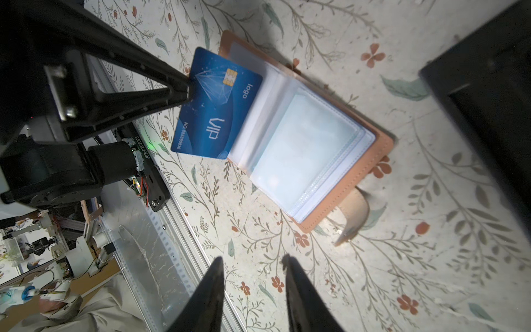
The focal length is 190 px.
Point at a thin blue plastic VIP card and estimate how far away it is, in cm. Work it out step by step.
Pixel: (213, 115)
Edge pixels: (205, 156), (229, 61)
Apparent size = √((229 - 205)² + (156 - 61)²) = 98 px
Actual size ≈ 7.4 cm
Distance from the camera = focal length · actual size / apparent size = 190 · 7.4 / 98 = 14.3 cm
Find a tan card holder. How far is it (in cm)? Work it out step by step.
Pixel: (236, 50)
Edge pixels: (250, 176), (315, 85)
Apparent size = √((315 - 250)² + (176 - 85)²) = 112 px
Actual size ≈ 9.7 cm
Distance from the camera = focal length · actual size / apparent size = 190 · 9.7 / 112 = 16.5 cm
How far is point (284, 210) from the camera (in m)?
0.181
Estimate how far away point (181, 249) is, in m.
0.341
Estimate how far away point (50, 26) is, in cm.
8.5
